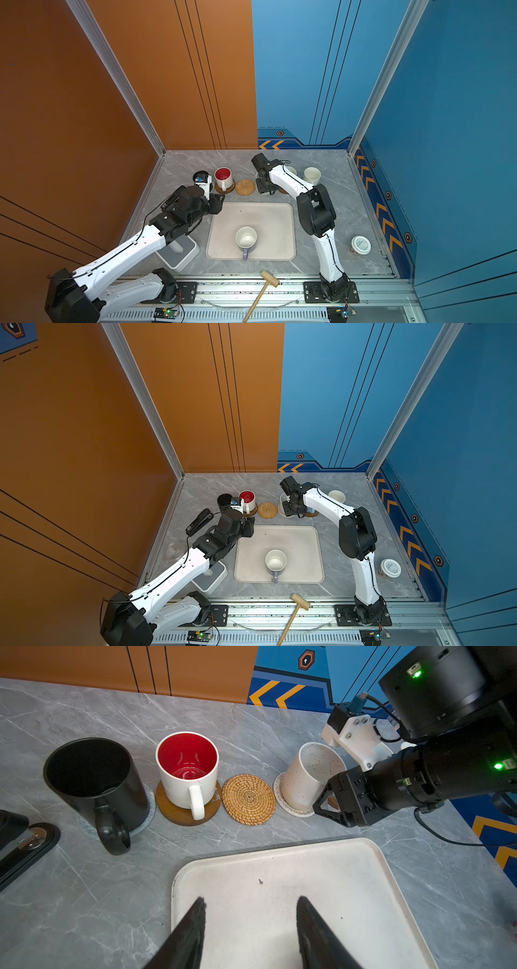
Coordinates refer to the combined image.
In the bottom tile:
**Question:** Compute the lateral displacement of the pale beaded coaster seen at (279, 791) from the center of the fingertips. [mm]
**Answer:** Approximately 61 millimetres right.

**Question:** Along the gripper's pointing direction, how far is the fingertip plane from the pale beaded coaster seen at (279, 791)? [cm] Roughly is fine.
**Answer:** It's 28 centimetres.

